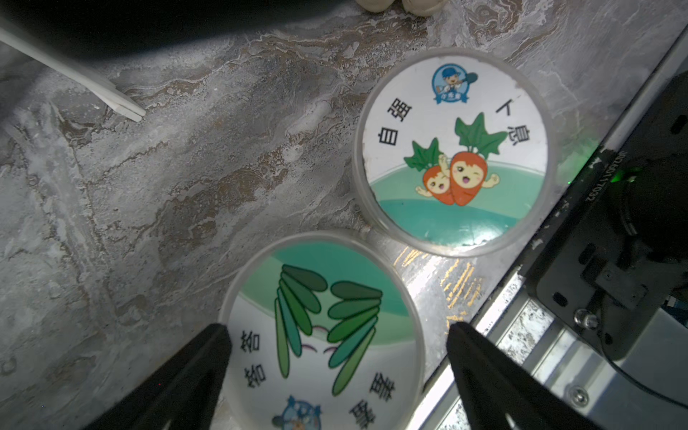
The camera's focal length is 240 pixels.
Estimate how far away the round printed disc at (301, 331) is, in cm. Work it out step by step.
Physical size ≈ 7.1 cm
Edge pixels: (229, 331), (421, 331)
Apparent size = 421 - 229 = 192 px
Depth = focal length · physical size / apparent size = 240 · 7.1 / 192 = 8.9 cm
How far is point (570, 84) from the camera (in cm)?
18.3
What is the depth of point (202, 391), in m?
0.082
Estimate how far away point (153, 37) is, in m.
0.201
